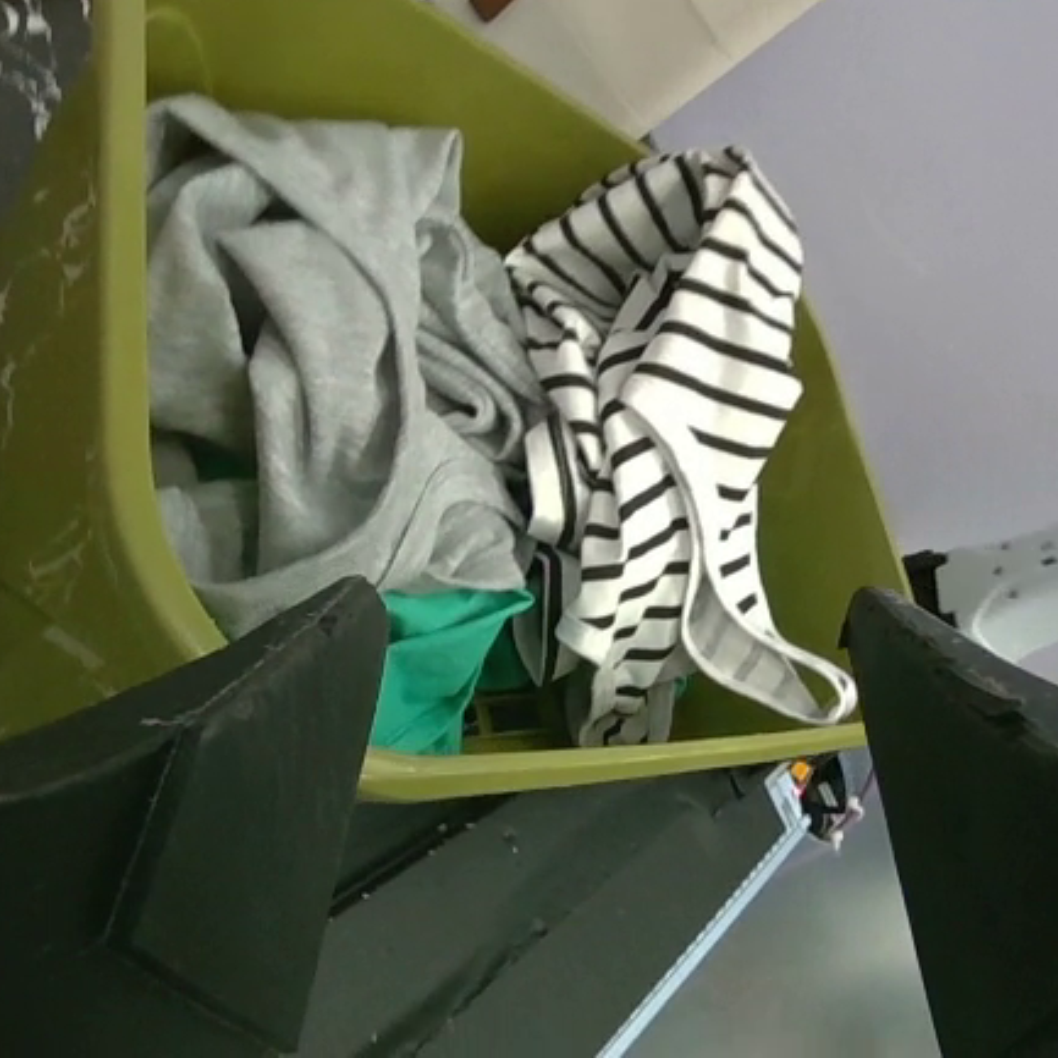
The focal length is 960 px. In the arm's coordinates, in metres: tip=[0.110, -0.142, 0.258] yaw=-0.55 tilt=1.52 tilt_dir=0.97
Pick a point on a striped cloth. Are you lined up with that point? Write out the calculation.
Striped cloth: at (660, 289)
Where the gripper would land if it went straight down: (5, 869)
Error right in the image ~ 0.106 m
Error up in the image ~ 0.217 m
Image right, in the arm's axes = (cos(yaw), sin(yaw)) = (cos(-0.55), sin(-0.55)) = (0.853, -0.523)
Image up, in the arm's axes = (-sin(yaw), cos(yaw)) = (0.523, 0.853)
Move = error right * image right + error up * image up = 0.106 * (0.853, -0.523) + 0.217 * (0.523, 0.853) = (0.204, 0.130) m
Target = tip + move = (0.110, -0.142) + (0.204, 0.130) = (0.314, -0.012) m
Distance to move = sqrt(0.204**2 + 0.130**2) = 0.242 m
Lined up (within 0.02 m)? 0.242 >= 0.02, so no
